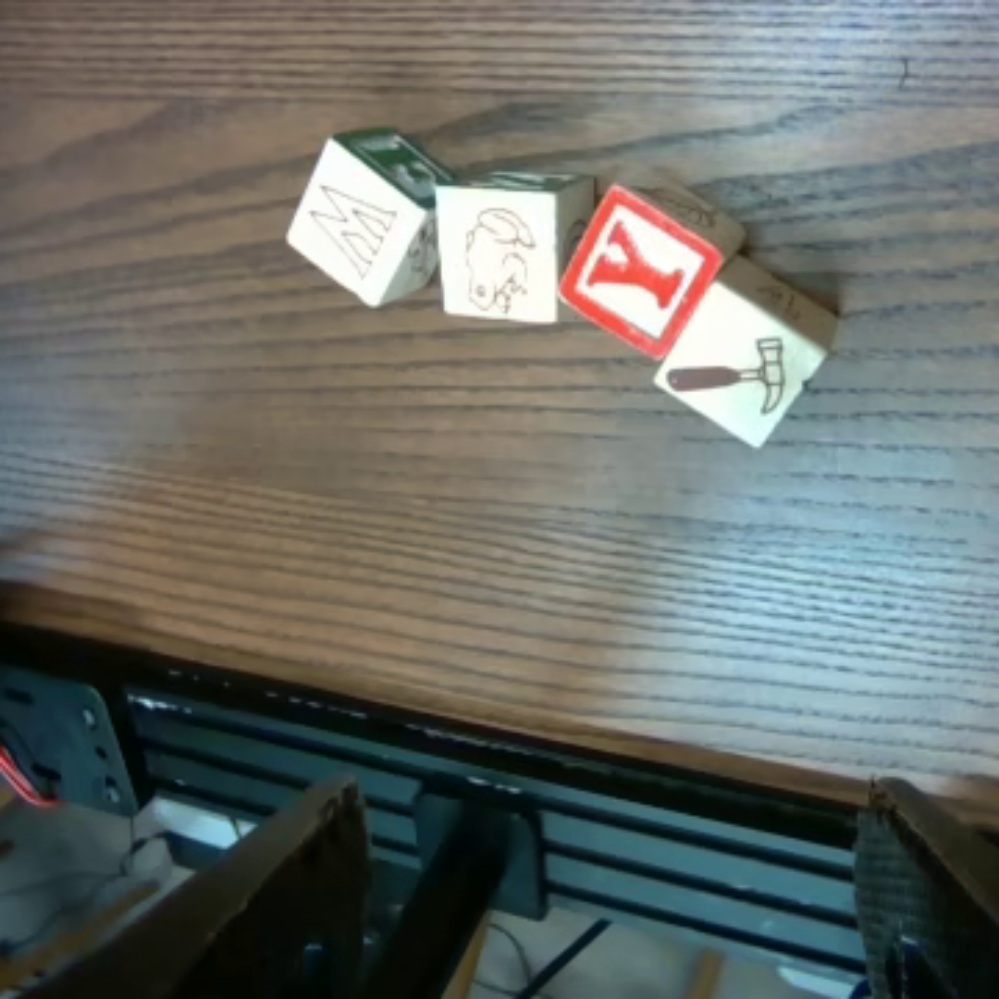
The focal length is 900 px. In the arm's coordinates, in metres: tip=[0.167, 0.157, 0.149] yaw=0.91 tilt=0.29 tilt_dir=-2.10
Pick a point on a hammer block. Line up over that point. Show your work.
Hammer block: at (747, 356)
Spot straight below the gripper: (772, 402)
Offset right in the picture ≈ -0.007 m
Offset up in the picture ≈ 0.011 m
Picture right, in the arm's axes = (cos(yaw), sin(yaw)) = (cos(0.91), sin(0.91)) = (0.614, 0.790)
Picture up, in the arm's axes = (-sin(yaw), cos(yaw)) = (-0.790, 0.614)
Move = offset right · picture right + offset up · picture up = -0.007 · (0.614, 0.790) + 0.011 · (-0.790, 0.614) = (-0.013, 0.001) m
Target = tip + move = (0.167, 0.157) + (-0.013, 0.001) = (0.154, 0.158) m
Length of the move = √((-0.013)² + 0.001²) = 0.013 m
Lined up already (within 0.02 m)? 0.013 < 0.02, so yes
